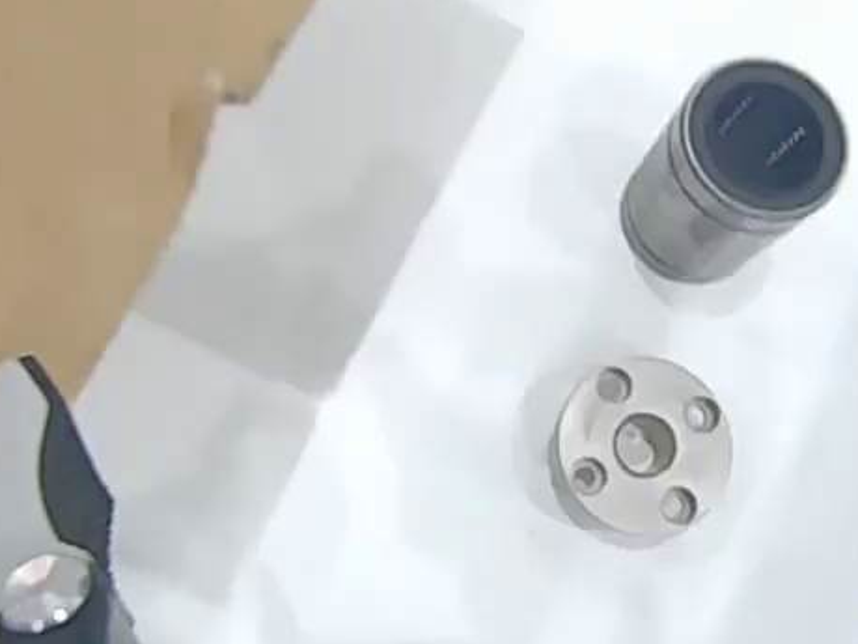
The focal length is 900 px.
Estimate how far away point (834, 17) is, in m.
0.349
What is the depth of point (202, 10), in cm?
15.2
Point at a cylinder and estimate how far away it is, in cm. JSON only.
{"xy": [741, 122], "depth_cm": 27.7}
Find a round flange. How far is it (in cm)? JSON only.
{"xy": [640, 435], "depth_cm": 29.1}
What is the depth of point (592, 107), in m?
0.328
